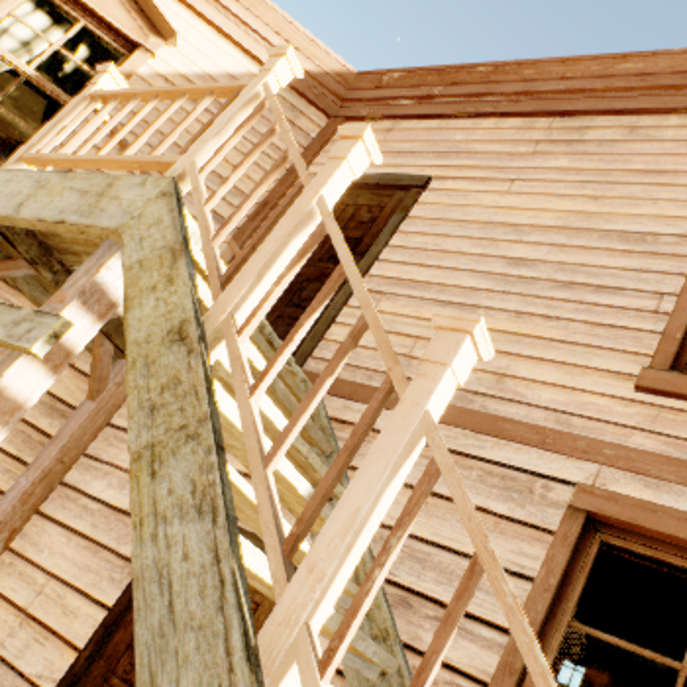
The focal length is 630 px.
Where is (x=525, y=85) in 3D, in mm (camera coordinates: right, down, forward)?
(1561, -2106, 5592)

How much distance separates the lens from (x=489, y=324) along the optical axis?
405 cm

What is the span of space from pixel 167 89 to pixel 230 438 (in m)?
2.53

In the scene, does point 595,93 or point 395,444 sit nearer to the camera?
point 395,444

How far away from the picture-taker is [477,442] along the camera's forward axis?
11.4 feet

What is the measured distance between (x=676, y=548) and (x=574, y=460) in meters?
0.68

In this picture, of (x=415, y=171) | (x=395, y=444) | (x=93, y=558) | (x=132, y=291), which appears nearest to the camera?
(x=395, y=444)

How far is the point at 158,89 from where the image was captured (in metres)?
4.30

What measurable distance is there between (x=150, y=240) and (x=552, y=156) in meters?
3.34

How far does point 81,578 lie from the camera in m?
4.01

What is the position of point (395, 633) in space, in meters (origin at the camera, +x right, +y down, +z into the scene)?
(0.24, 1.35, 2.72)

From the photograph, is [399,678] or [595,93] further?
[595,93]

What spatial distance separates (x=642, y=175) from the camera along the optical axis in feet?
14.5

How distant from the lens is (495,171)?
514 centimetres

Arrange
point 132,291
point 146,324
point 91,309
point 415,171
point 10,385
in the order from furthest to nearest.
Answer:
point 415,171
point 91,309
point 10,385
point 132,291
point 146,324

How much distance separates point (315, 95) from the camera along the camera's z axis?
22.2 feet

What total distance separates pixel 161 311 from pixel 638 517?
227 cm

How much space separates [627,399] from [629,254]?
45.5 inches

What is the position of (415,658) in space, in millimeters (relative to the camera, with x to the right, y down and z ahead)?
(337, 1504, 2764)

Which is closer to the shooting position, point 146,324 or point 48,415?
point 146,324

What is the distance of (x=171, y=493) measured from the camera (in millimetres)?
1828

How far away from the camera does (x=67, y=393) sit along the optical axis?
16.9ft

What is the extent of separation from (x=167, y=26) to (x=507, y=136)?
10.7ft
